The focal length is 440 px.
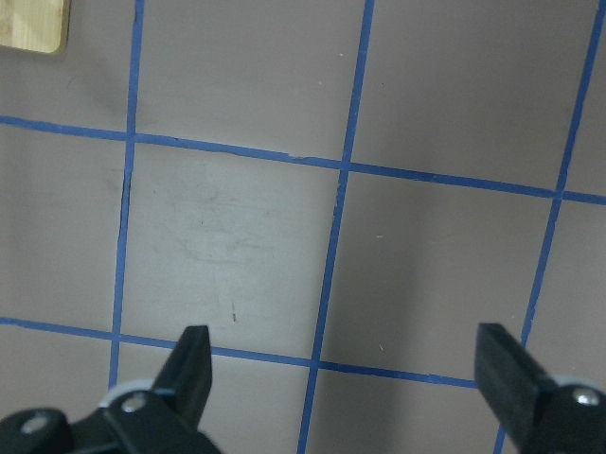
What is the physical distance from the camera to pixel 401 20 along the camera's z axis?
0.47 metres

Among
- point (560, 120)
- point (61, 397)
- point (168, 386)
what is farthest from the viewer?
point (61, 397)

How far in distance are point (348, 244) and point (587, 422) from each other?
406 mm

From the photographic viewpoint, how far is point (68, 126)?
48.3 cm

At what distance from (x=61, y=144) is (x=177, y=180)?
0.13m

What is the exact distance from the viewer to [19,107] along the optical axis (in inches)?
18.93

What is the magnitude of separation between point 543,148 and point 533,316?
19.0 cm

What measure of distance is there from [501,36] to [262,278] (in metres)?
0.37

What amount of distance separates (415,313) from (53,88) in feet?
1.55

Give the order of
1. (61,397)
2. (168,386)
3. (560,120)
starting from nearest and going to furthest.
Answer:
(168,386)
(560,120)
(61,397)

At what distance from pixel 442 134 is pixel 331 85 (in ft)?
0.43

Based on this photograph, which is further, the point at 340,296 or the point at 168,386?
the point at 340,296

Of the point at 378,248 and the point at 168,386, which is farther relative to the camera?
the point at 378,248

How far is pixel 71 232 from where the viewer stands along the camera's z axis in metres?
0.50

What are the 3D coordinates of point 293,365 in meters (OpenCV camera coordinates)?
(-0.014, 0.160, 0.512)

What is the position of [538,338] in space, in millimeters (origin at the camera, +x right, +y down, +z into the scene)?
(268, 126, 505)

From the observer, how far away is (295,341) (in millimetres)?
508

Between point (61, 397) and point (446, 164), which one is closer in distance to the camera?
point (446, 164)

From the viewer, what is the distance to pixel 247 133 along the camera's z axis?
48.2 centimetres

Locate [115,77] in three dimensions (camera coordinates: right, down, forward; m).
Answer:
(-0.207, -0.165, 0.476)

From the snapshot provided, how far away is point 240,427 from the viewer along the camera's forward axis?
52.1cm

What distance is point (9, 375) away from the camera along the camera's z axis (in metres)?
0.52

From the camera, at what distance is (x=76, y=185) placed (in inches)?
19.29
